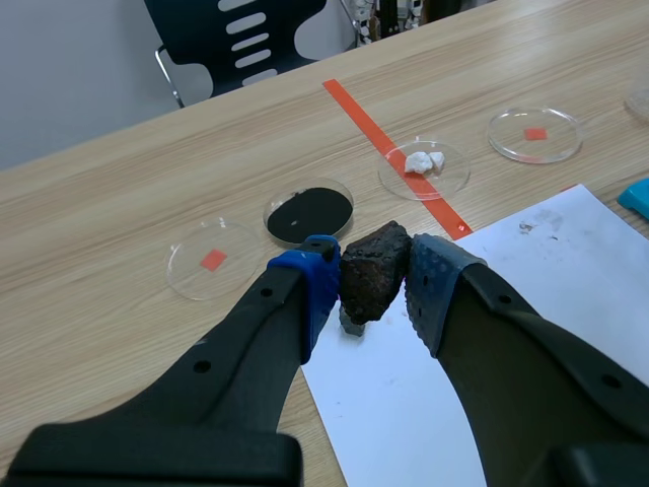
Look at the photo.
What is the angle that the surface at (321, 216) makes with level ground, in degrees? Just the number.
2
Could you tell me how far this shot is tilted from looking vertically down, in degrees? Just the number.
40
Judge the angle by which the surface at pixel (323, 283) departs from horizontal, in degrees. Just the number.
87
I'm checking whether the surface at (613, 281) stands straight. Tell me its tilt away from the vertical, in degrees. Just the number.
90
